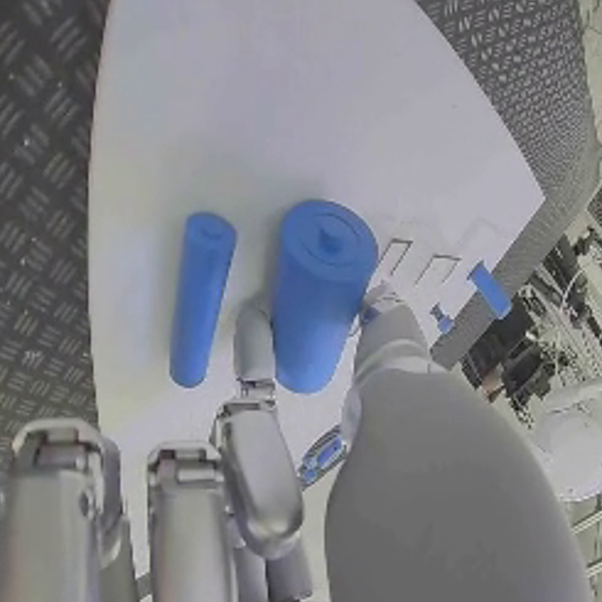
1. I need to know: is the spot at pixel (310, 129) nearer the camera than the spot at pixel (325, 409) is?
yes
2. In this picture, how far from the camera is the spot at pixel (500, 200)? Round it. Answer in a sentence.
The distance between the camera and the spot at pixel (500, 200) comes out to 22 centimeters.
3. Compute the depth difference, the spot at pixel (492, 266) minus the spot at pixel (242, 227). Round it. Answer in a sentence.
In this image, the spot at pixel (492, 266) is behind the spot at pixel (242, 227) by roughly 21 centimeters.
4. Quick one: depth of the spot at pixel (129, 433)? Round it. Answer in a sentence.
The distance between the lens and the spot at pixel (129, 433) is 13 centimeters.
